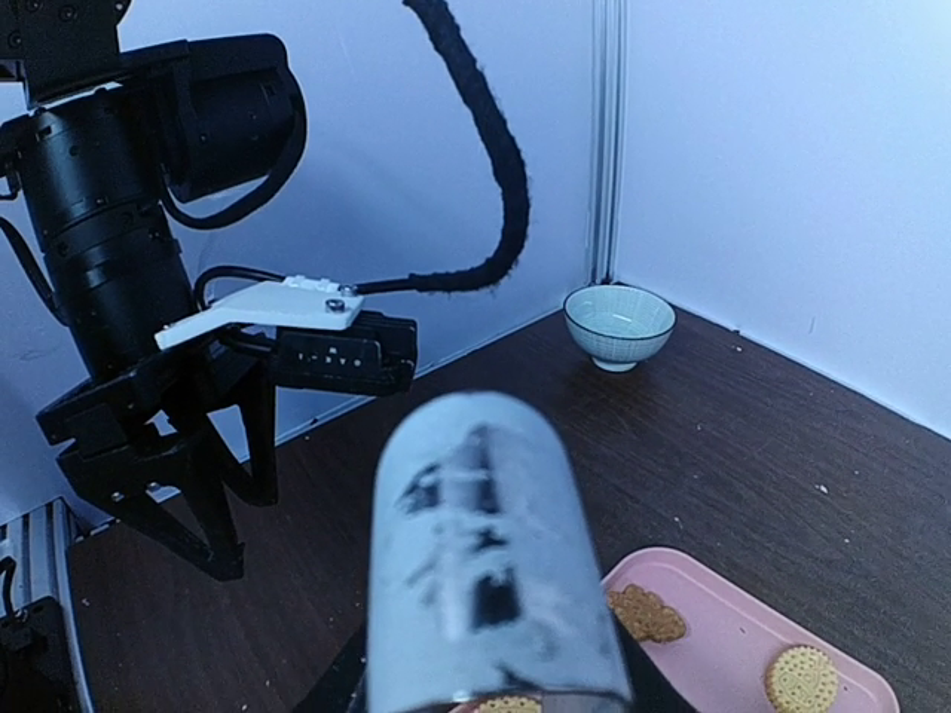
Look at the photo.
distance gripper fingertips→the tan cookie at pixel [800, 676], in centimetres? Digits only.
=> 25.8
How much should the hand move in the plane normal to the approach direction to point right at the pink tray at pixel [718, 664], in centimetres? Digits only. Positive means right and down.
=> [13.8, 17.7]
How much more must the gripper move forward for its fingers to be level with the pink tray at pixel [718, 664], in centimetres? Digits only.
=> 8.1
